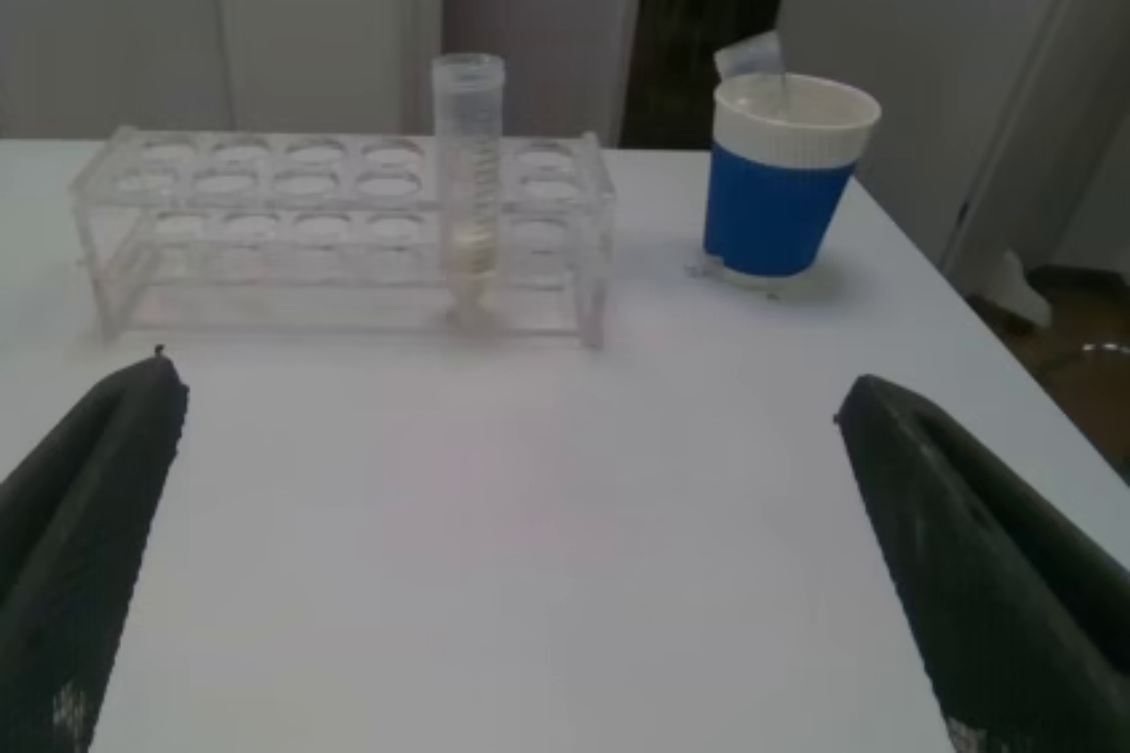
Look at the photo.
With the gripper opened to 0.03 meters, will the cup at [794, 118] fit between the fingers?
Nope.
What is the length of the cup at [794, 118] at its widest or tallest, whichever is longer in m? Tell me briefly.
Estimated 0.104 meters.
